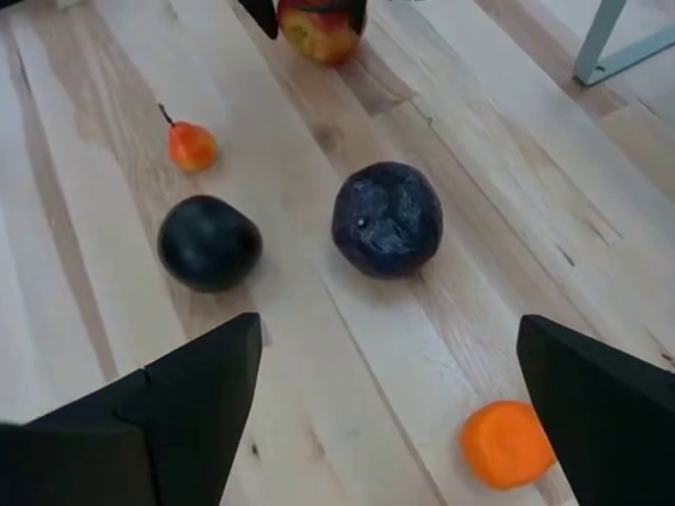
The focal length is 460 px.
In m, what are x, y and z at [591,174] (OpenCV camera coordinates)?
(0.167, -0.051, 0.296)

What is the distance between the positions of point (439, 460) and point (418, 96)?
0.805 feet

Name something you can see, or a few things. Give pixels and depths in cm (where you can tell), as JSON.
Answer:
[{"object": "stem", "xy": [163, 111]}, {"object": "dark purple fruit", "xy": [387, 218], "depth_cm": 23.7}, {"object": "black fruit", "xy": [208, 242], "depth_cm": 24.8}]

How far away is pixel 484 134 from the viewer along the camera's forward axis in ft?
1.041

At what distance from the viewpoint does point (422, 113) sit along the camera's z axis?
330mm

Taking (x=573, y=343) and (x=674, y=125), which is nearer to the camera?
(x=573, y=343)

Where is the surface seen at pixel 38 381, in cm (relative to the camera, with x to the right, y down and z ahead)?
(-17.9, 7.7, 27.6)

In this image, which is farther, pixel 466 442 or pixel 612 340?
pixel 612 340

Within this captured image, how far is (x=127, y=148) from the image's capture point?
1.129 feet

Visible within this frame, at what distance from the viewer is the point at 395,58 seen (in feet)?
1.161

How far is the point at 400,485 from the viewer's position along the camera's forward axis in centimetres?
23.2

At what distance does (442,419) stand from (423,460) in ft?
0.075

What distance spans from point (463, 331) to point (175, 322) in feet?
0.569

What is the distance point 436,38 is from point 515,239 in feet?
0.594

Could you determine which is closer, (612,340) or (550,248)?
(612,340)

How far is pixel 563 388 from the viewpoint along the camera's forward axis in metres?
0.086

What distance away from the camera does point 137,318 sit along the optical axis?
286mm

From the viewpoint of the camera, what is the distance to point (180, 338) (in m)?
0.278
